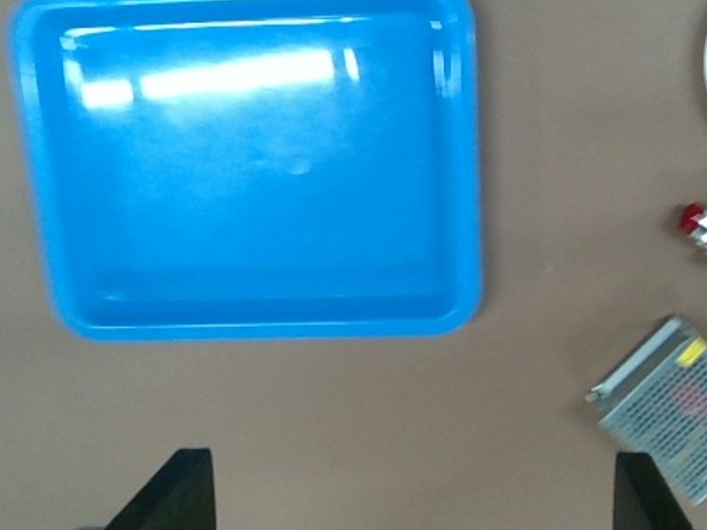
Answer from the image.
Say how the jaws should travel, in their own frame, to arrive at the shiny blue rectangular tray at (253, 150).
left by 14.6 centimetres, then up by 9.4 centimetres, then forward by 36.6 centimetres
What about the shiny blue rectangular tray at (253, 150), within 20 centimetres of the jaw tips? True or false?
false
